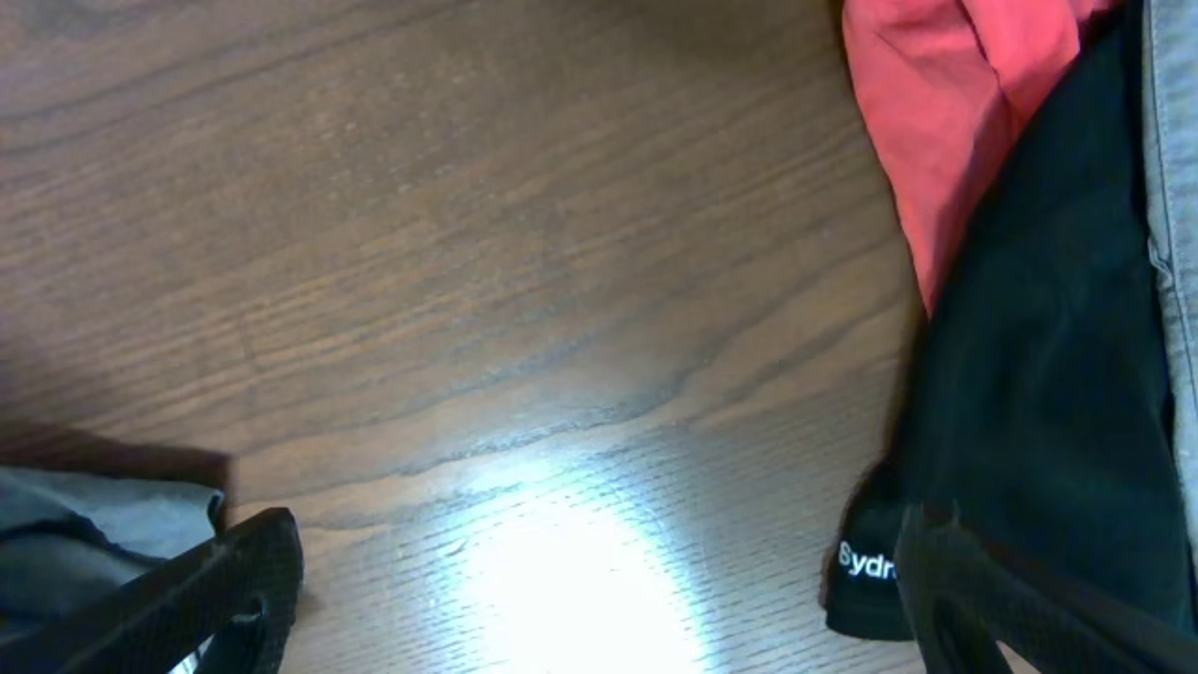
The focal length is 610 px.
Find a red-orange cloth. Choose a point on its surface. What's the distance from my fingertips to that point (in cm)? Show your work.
Where the fingertips would meet: at (592, 557), depth ≈ 9.5 cm
Red-orange cloth: at (959, 62), depth ≈ 22.2 cm
Forward = object depth - fingertip depth = 22.2 - 9.5 = 12.7 cm
Right of the fingertips ≈ 13.5 cm
Down from the fingertips ≈ -13.5 cm
Distance = √(forward² + right² + down²) = √(12.7² + 13.5² + (-13.5)²) = 22.9 cm
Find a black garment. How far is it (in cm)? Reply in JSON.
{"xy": [1034, 452], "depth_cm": 23.4}
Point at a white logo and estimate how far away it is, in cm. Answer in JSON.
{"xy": [875, 564], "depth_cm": 25.0}
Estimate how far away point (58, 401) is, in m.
0.264
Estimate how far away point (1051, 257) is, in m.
0.218
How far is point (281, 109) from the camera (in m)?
0.242
